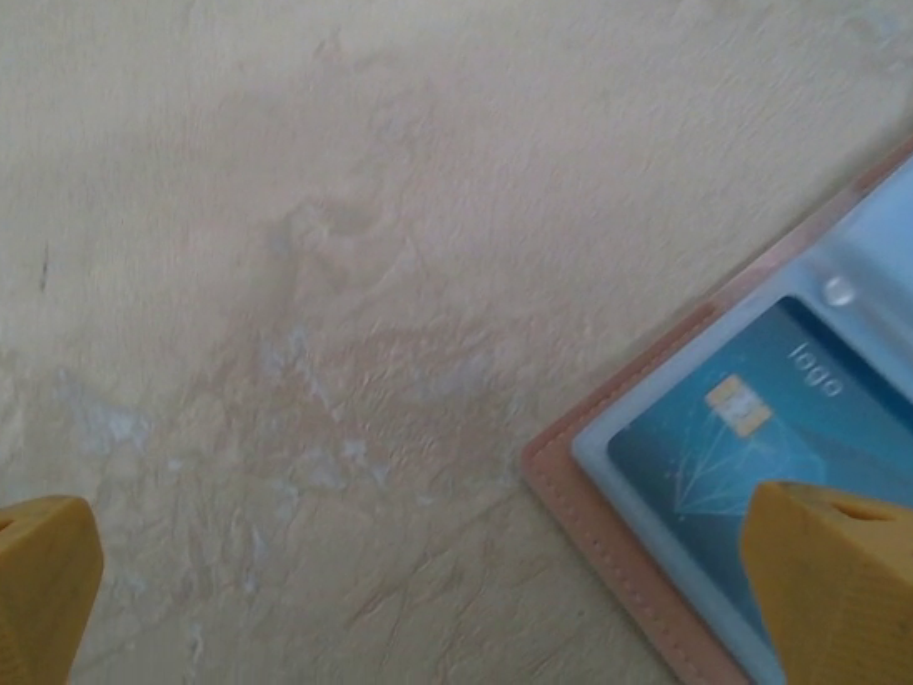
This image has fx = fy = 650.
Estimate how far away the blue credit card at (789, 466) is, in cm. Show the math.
Real size ≈ 5.3 cm
Opposite edges: (687, 551), (889, 384)
Size in pixels = √((889 - 687)² + (551 - 384)²) = 262 px
Depth = focal length × real size / size in pixels = 650 × 5.3 / 262 = 13.1 cm
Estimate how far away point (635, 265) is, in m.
0.158
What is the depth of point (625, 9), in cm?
17.9
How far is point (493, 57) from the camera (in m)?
0.183
